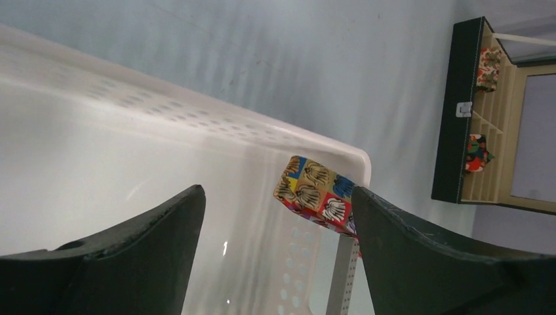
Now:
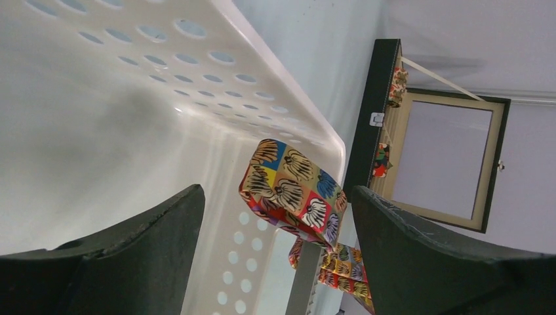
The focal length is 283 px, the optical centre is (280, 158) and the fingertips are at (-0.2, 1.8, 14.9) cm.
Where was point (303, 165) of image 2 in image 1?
[320, 172]
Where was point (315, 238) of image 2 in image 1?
[341, 230]
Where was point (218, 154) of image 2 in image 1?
[272, 169]
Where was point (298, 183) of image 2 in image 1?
[315, 187]
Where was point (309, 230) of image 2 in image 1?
[334, 223]
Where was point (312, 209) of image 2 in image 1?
[330, 206]
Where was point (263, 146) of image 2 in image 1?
[291, 161]
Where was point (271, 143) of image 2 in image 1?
[296, 158]
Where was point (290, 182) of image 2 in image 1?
[308, 187]
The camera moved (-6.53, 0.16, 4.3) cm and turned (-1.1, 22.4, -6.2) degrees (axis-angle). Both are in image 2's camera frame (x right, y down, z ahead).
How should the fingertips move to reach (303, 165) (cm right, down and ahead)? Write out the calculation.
In image 1: (320, 172)
Lens distortion: small
Without the rotation = (320, 172) rotated by (1.1, -22.4, 6.2) degrees = (206, 165)
Disparity in x = 206 - 303 = -97 px
Pixels from centre = 206 - 280 = -74 px
Depth = (focal length * move right - pixels from centre * move ahead) / disparity = (283 * (-6.53) - (-74) * 4.3) / (-97) = (-1847.99 - (-318.2)) / (-97) = -1529.79 / (-97) = 15.8 cm
Right of the camera = (x - centre x) * depth / focal length = (303 - 280) * 15.8 / 283 = 1.3 cm
Down from the camera = (y - centre y) * depth / focal length = (165 - 158) * 15.8 / 283 = 0.4 cm
From the fingertips = (right, down, depth) - fingertips = (1.3, 0.4, 15.8) - (-0.2, 1.8, 14.9) = (1.5, -1.4, 0.9) cm
Would the fingertips close on that exact spot? no
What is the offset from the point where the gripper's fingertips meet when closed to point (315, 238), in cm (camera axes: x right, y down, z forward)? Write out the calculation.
In image 1: (341, 230)
Lens distortion: small
Without the rotation = (341, 230) rotated by (1.1, -22.4, 6.2) degrees = (221, 224)
Disparity in x = 221 - 315 = -94 px
Pixels from centre = 221 - 280 = -59 px
Depth = (focal length * move right - pixels from centre * move ahead) / disparity = (283 * (-6.53) - (-59) * 4.3) / (-94) = (-1847.99 - (-253.7)) / (-94) = -1594.29 / (-94) = 17.0 cm
Right of the camera = (x - centre x) * depth / focal length = (315 - 280) * 17.0 / 283 = 2.1 cm
Down from the camera = (y - centre y) * depth / focal length = (238 - 158) * 17.0 / 283 = 4.8 cm
From the fingertips = (right, down, depth) - fingertips = (2.1, 4.8, 17.0) - (-0.2, 1.8, 14.9) = (2.3, 3.0, 2.1) cm
Would the fingertips close on that exact spot? no
